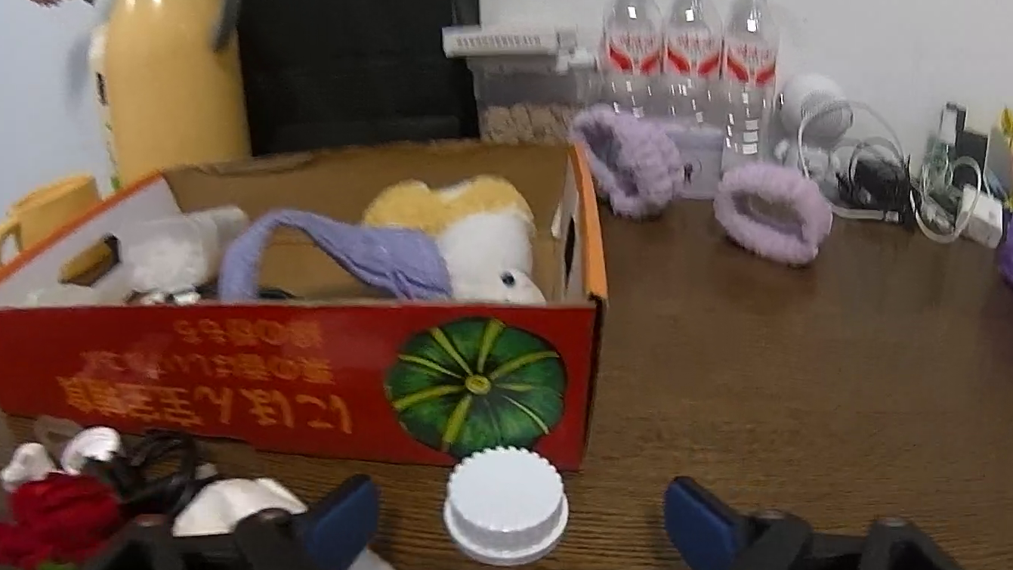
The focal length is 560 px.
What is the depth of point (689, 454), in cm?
21.0
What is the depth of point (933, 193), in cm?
48.0
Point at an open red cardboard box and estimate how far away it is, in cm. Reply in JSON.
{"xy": [282, 366], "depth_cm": 17.8}
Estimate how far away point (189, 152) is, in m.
0.410
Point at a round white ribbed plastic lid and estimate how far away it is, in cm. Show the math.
Location: (507, 509)
Edge pixels: (444, 503), (569, 509)
Span in pixels = √((569 - 444)² + (509 - 503)²) = 125 px
Actual span ≈ 3.9 cm
Distance from the camera = focal length · actual span / span in pixels = 560 · 3.9 / 125 = 17.5 cm
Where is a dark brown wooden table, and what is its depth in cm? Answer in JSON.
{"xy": [789, 351], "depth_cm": 27.3}
